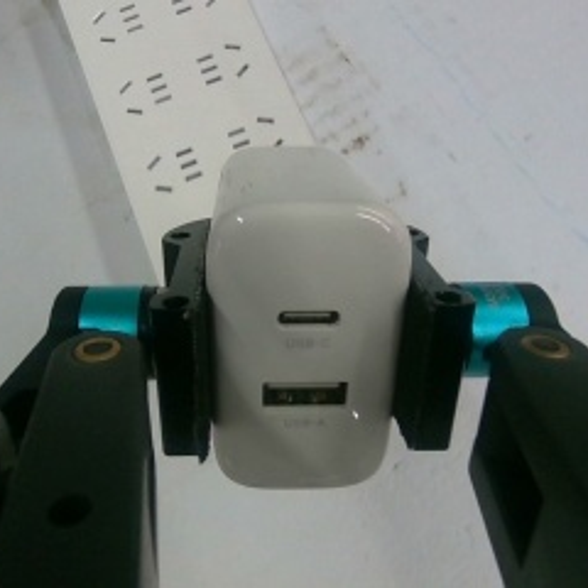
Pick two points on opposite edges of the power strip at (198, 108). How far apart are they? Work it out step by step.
Actual size ≈ 8.4 cm
Edges: (110, 140), (282, 78)
Apparent size = √((282 - 110)² + (140 - 78)²) = 183 px
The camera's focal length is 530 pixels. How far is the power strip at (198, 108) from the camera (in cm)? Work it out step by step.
Distance from the camera = focal length × actual size / apparent size = 530 × 8.4 / 183 = 24.3 cm
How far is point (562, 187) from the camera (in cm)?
25.7
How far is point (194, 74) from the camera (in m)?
0.248
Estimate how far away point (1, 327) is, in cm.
25.7
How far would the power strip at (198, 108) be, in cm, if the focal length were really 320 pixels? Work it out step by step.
Distance from the camera = focal length × actual size / apparent size = 320 × 8.4 / 183 = 14.7 cm
